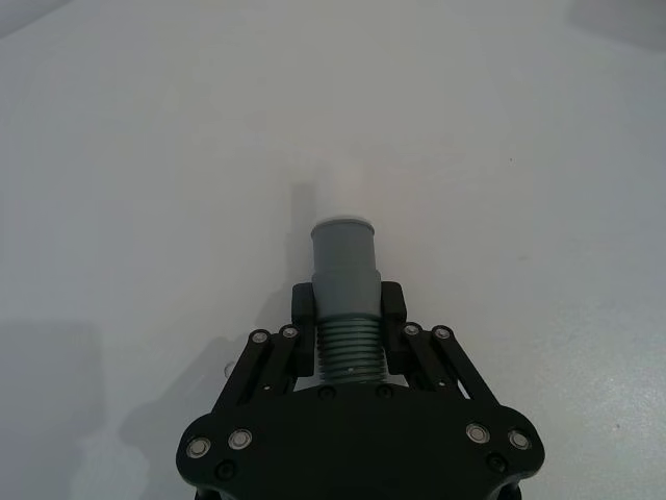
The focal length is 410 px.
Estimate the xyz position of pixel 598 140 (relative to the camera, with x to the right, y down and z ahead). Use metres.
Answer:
(0.127, -0.053, 0.194)

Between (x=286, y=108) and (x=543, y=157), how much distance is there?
119 millimetres

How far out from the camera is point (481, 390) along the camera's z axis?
0.399ft

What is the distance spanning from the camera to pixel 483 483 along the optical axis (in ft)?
0.290

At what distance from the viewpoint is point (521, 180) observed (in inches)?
7.14

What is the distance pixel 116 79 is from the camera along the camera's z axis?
7.14 inches

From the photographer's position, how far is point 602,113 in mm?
200

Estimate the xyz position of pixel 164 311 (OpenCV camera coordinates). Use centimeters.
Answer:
(-6.3, 2.3, 15.4)

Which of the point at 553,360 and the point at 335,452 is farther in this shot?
the point at 553,360

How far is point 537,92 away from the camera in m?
0.200

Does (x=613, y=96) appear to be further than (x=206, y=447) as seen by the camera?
Yes

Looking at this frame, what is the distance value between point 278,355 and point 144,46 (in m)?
0.155

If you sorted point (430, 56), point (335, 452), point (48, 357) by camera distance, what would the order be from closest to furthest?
point (335, 452) → point (48, 357) → point (430, 56)

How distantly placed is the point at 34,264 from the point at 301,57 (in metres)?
0.143

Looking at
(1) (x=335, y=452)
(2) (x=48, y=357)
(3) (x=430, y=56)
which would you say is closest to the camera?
(1) (x=335, y=452)

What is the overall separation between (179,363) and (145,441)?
0.092 feet

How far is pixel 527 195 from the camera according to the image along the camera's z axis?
0.587 feet

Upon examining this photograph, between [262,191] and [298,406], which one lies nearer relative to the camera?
[298,406]

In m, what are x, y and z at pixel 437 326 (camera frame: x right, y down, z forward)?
(0.037, 0.026, 0.145)

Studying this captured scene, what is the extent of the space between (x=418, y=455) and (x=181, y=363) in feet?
0.310

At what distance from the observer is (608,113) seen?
200mm

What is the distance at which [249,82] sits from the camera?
184 mm

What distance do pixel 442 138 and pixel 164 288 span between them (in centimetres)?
13.4
